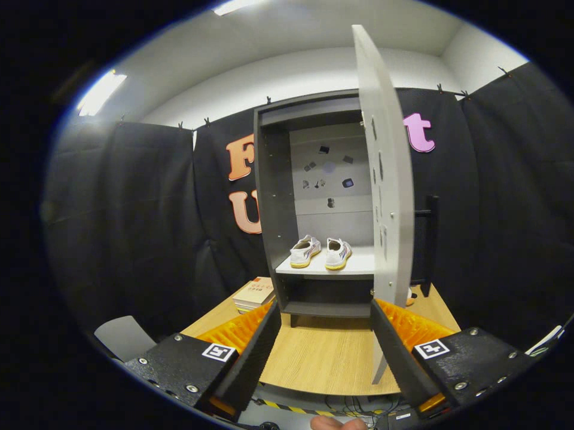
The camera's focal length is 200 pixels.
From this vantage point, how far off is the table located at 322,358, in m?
0.466
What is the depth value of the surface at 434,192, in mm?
797
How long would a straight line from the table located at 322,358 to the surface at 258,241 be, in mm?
755
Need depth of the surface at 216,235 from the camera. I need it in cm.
118.3
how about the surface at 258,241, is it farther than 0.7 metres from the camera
yes
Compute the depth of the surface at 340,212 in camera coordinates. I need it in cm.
80.2
